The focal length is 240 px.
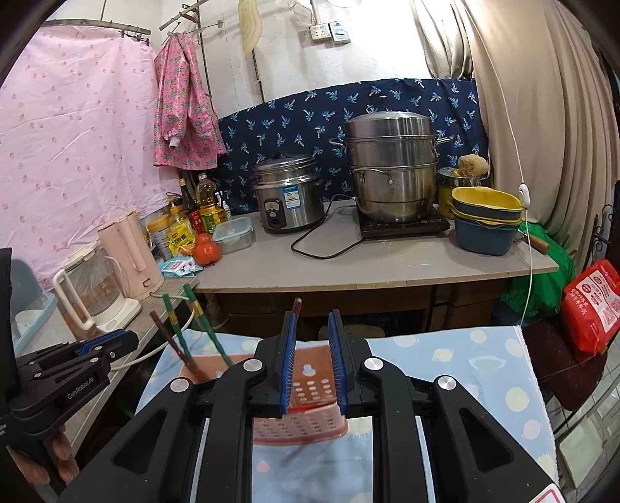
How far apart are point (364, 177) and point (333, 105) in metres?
0.45

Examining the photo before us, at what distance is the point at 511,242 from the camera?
0.48 metres

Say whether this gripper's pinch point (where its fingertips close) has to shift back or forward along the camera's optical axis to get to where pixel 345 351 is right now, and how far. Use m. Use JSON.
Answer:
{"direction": "back", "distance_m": 0.043}

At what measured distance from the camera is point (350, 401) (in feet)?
0.21

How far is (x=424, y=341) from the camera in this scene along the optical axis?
1.266ft

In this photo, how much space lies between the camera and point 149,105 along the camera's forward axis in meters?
0.74

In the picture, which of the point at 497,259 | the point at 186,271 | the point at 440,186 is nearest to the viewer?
the point at 497,259

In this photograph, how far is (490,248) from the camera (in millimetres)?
513

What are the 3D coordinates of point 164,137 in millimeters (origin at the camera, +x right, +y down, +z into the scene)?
(-619, -517, 775)

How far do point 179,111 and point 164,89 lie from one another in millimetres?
174

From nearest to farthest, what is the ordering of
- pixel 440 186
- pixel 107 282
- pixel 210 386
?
1. pixel 210 386
2. pixel 107 282
3. pixel 440 186

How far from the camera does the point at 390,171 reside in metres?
0.59

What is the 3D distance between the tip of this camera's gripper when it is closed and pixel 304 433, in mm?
228

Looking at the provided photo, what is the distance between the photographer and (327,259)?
2.156 ft

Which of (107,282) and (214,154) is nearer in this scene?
(107,282)

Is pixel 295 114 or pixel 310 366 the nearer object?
pixel 310 366

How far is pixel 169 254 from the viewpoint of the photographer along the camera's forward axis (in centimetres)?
81.7

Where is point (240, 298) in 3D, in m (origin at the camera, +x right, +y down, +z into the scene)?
(-0.241, 0.128, 0.779)

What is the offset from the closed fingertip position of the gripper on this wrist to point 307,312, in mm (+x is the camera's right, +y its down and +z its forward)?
(-13, 127, 610)

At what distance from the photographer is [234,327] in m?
0.85

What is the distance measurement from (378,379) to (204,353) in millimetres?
485

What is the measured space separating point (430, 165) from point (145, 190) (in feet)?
3.65

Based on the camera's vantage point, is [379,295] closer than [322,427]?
No

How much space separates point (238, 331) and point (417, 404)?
88.3 cm

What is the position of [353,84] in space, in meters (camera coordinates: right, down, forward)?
(0.169, -0.719, 0.776)

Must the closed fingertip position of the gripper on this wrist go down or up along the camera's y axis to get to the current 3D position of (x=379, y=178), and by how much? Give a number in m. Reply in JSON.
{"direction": "up", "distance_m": 0.263}

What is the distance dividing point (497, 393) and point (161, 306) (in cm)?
74.5
